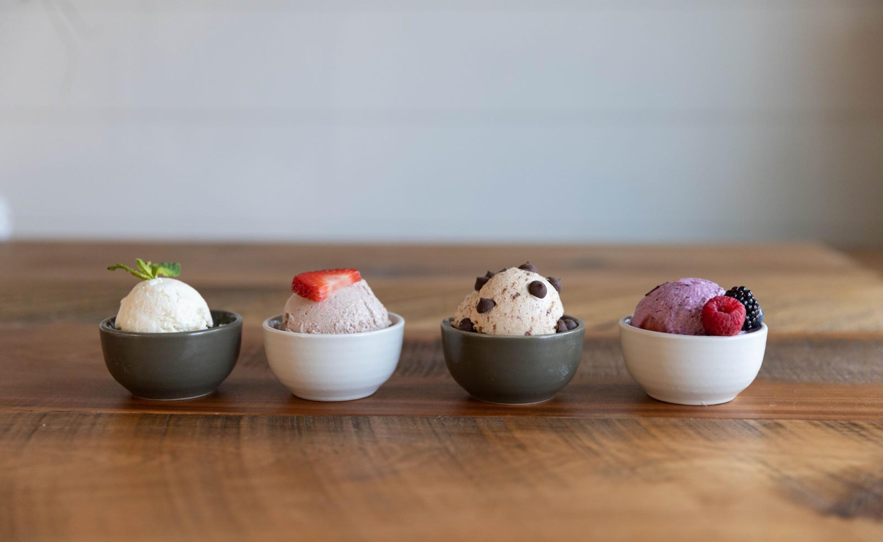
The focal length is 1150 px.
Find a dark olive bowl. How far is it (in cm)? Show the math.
Pixel: (512, 364)
Edge pixels: (445, 362), (577, 364)
Size in pixels = √((577 − 445)² + (364 − 362)²) = 132 px
Real size ≈ 7.4 cm
Depth = focal length × real size ÷ size in pixels = 1150 × 7.4 ÷ 132 = 64.5 cm
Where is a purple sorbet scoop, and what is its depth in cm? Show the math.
Pixel: (675, 306)
Edge pixels: (631, 323), (722, 289)
Size in pixels = √((722 − 631)² + (323 − 289)²) = 97 px
Real size ≈ 5.6 cm
Depth = focal length × real size ÷ size in pixels = 1150 × 5.6 ÷ 97 = 66.4 cm
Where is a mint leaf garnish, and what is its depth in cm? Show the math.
Pixel: (150, 269)
Edge pixels: (108, 268), (180, 270)
Size in pixels = √((180 − 108)² + (270 − 268)²) = 72 px
Real size ≈ 4.2 cm
Depth = focal length × real size ÷ size in pixels = 1150 × 4.2 ÷ 72 = 67.1 cm
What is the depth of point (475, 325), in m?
0.65
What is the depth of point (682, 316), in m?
0.65
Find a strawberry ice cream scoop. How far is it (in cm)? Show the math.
Pixel: (336, 311)
Edge pixels: (285, 313), (385, 308)
Size in pixels = √((385 − 285)² + (313 − 308)²) = 100 px
Real size ≈ 5.7 cm
Depth = focal length × real size ÷ size in pixels = 1150 × 5.7 ÷ 100 = 65.5 cm
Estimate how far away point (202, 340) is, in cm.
64.6
